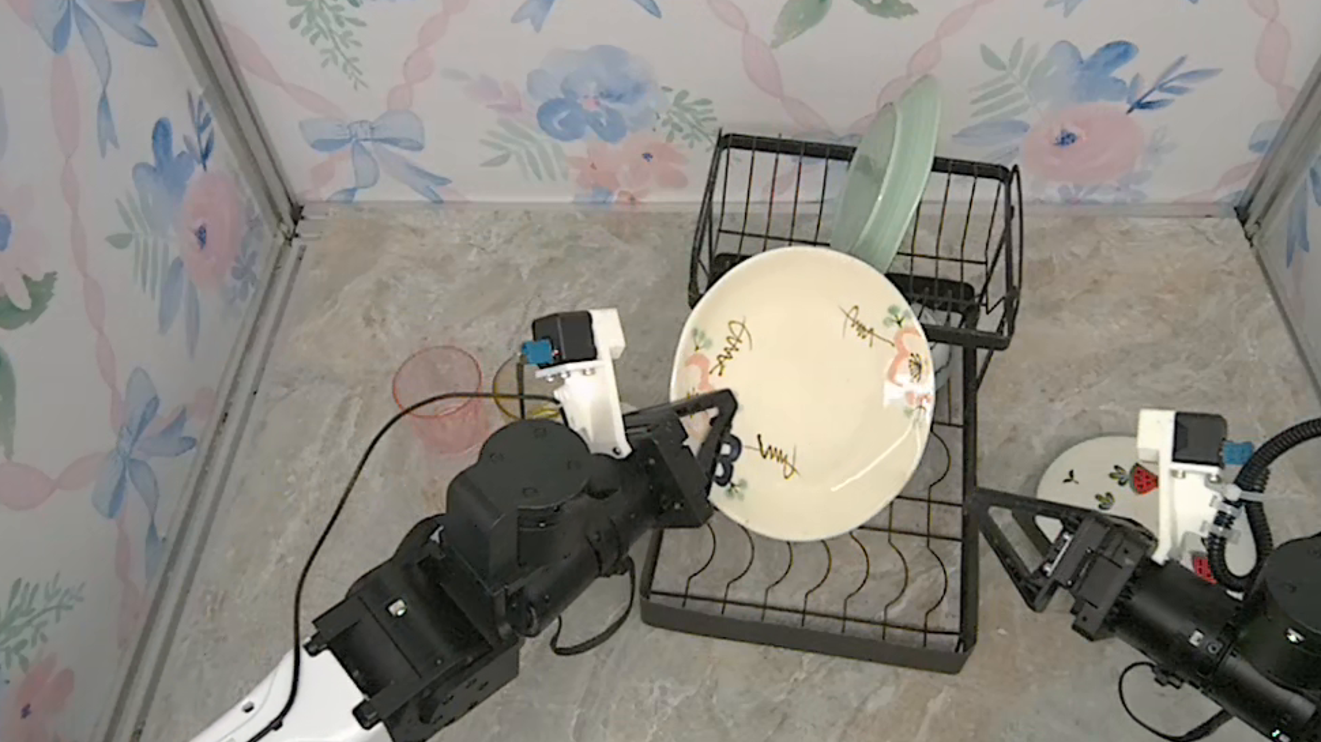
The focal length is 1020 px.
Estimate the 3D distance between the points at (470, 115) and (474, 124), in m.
0.012
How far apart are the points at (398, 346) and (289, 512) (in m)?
0.208
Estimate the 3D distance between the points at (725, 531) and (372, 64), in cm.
63.2
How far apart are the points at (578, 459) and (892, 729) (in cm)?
49.0
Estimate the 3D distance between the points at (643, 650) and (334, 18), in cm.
71.3
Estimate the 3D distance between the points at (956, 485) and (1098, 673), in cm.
20.1
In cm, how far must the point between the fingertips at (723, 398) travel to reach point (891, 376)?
12.5
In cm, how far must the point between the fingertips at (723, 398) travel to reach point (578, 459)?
19.2
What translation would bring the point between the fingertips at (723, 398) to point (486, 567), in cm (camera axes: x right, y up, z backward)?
-11.8, -6.7, 19.0
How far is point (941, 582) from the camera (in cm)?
91.1
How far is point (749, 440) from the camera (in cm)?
68.8
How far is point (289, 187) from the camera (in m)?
1.237
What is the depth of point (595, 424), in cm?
60.6
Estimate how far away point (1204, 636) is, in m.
0.559
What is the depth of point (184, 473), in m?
1.054
